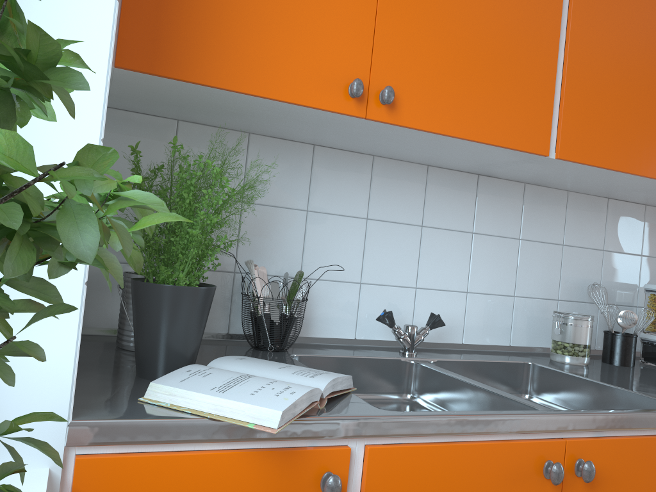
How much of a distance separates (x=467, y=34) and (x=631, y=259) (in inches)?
46.9

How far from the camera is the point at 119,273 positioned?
0.23 m

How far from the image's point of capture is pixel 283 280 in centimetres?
150

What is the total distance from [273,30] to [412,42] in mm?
326

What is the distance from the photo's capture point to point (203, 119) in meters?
1.40

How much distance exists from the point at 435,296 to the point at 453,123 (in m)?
0.61

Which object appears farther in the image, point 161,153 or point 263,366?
point 161,153

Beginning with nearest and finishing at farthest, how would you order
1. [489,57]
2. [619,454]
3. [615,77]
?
[619,454] → [489,57] → [615,77]

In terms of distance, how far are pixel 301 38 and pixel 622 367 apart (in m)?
1.37

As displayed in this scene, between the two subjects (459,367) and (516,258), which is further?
(516,258)

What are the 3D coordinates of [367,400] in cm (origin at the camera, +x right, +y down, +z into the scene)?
(14, 41, 144)

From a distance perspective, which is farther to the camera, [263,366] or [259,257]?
[259,257]

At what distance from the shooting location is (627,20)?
152cm

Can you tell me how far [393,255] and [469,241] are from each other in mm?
276

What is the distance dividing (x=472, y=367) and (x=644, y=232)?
98 cm

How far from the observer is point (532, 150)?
140 cm

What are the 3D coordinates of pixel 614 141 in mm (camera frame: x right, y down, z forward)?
(805, -259, 1506)

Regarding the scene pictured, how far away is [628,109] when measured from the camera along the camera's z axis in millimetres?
1523

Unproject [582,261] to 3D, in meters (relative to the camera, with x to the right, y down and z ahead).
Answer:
(0.93, 0.07, 1.95)

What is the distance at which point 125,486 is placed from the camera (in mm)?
754

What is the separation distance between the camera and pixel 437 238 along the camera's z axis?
1727mm

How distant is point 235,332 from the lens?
4.90ft

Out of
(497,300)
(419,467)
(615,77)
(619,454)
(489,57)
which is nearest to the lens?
(419,467)
